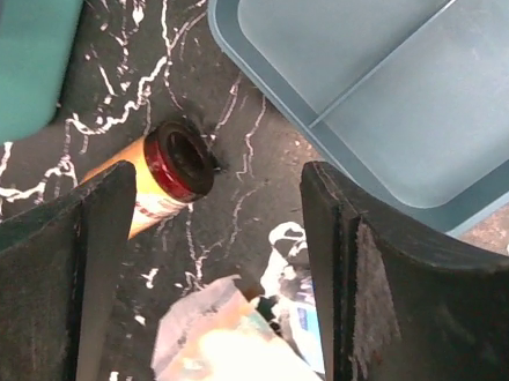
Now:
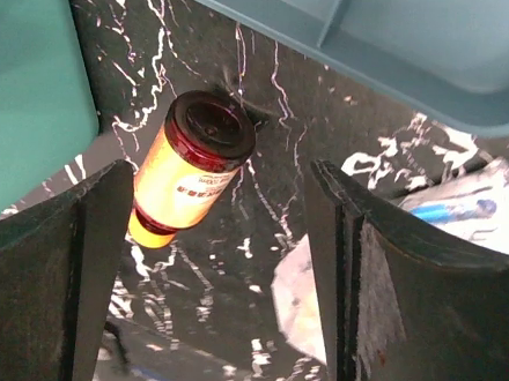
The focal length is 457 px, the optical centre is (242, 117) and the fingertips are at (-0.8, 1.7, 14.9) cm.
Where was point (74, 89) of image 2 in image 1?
[54, 74]
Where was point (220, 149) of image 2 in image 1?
[186, 180]
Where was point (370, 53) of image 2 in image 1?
[341, 148]
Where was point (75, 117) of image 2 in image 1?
[42, 100]
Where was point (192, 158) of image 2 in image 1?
[162, 179]
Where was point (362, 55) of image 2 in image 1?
[336, 148]
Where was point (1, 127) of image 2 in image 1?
out of view
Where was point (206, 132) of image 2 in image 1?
[178, 161]
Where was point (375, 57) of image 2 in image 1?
[344, 152]
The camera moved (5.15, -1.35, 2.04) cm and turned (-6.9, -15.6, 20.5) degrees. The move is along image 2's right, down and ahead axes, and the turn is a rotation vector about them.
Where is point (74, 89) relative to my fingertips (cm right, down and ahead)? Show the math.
Match in image 1: (54, 74)
Lens distortion: small
With the camera's turn undone = (54, 74) rotated by (6.9, 15.6, -20.5) degrees = (172, 67)
Shift in x = 172 - 74 = 98 px
Pixels from centre = 172 - 242 = -70 px
Depth = (focal length * move right - pixels from centre * move ahead) / shift = (457 * 5.15 - (-70) * 2.04) / 98 = (2353.55 - (-142.8)) / 98 = 2496.35 / 98 = 25.5 cm
Right of the camera = (x - centre x) * depth / focal length = (74 - 242) * 25.5 / 457 = -9.4 cm
Down from the camera = (y - centre y) * depth / focal length = (89 - 117) * 25.5 / 457 = -1.6 cm
Offset = (right, down, depth) - fingertips = (-9.4, -1.6, 25.5) - (-0.8, 1.7, 14.9) = (-8.6, -3.3, 10.6) cm
Between the fingers? no
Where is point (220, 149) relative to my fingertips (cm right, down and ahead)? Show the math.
Match in image 1: (186, 180)
Lens distortion: small
With the camera's turn undone = (186, 180) rotated by (6.9, 15.6, -20.5) degrees = (325, 119)
Shift in x = 325 - 220 = 105 px
Pixels from centre = 325 - 242 = 83 px
Depth = (focal length * move right - pixels from centre * move ahead) / shift = (457 * 5.15 - 83 * 2.04) / 105 = (2353.55 - 169.32) / 105 = 2184.23 / 105 = 20.8 cm
Right of the camera = (x - centre x) * depth / focal length = (220 - 242) * 20.8 / 457 = -1.0 cm
Down from the camera = (y - centre y) * depth / focal length = (149 - 117) * 20.8 / 457 = 1.5 cm
Offset = (right, down, depth) - fingertips = (-1.0, 1.5, 20.8) - (-0.8, 1.7, 14.9) = (-0.2, -0.2, 5.9) cm
Between the fingers? no
